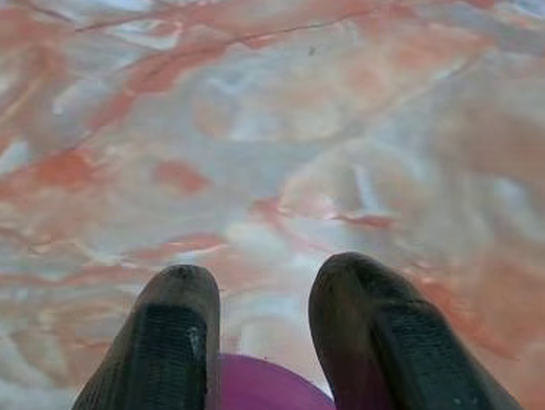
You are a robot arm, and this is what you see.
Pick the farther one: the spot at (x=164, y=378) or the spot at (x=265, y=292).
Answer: spot at (x=265, y=292)
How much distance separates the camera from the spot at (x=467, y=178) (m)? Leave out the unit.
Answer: 0.307
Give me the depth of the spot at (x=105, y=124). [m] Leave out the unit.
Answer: 0.296
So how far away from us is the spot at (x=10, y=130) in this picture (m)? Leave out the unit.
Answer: 0.285
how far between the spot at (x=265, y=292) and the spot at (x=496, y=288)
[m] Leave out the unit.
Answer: 0.102
